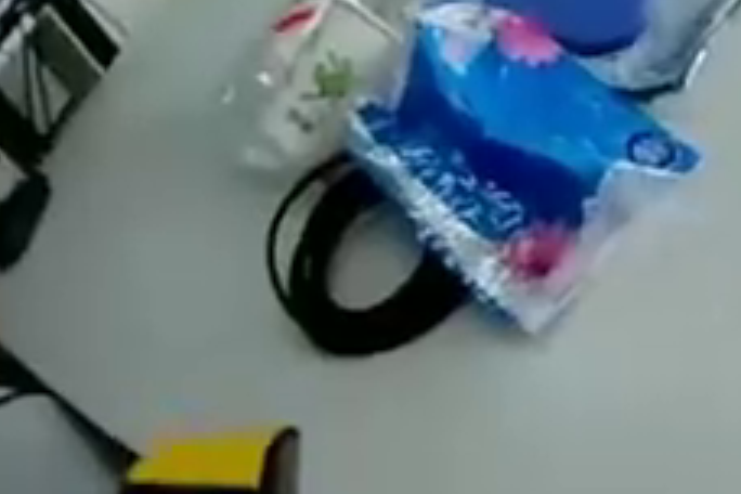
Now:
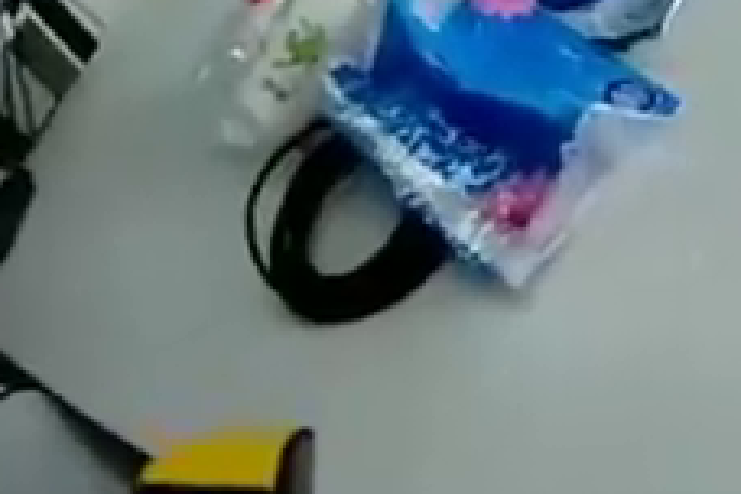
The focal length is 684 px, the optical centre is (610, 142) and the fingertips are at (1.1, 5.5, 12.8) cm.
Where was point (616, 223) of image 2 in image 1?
[634, 273]
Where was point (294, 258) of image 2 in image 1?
[313, 288]
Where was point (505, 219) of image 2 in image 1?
[524, 266]
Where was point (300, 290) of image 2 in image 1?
[319, 321]
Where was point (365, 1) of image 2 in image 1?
[393, 38]
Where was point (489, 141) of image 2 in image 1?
[511, 188]
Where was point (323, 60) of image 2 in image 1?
[349, 96]
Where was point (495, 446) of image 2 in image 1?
[508, 485]
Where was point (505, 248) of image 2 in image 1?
[523, 295]
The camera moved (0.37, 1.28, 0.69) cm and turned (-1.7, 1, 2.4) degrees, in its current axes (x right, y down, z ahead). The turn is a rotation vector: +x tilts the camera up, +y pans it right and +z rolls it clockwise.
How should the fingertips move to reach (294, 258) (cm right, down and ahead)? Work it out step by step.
In image 1: (313, 288)
Lens distortion: too large to triangulate
Estimated depth ≈ 29.0 cm
Right of the camera ≈ -14.7 cm
Down from the camera ≈ 5.4 cm
From the fingertips = (right, down, depth) - fingertips = (-14.7, 5.4, 29.0) - (1.1, 5.5, 12.8) = (-15.8, -0.1, 16.2) cm
If I closed now, would that point be between the fingertips? no
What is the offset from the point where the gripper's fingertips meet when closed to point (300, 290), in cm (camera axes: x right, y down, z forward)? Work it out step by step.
In image 1: (319, 321)
Lens distortion: too large to triangulate
Estimated depth ≈ 27.7 cm
Right of the camera ≈ -13.8 cm
Down from the camera ≈ 6.6 cm
From the fingertips = (right, down, depth) - fingertips = (-13.8, 6.6, 27.7) - (1.1, 5.5, 12.8) = (-14.9, 1.1, 14.9) cm
If I closed now, would that point be between the fingertips? no
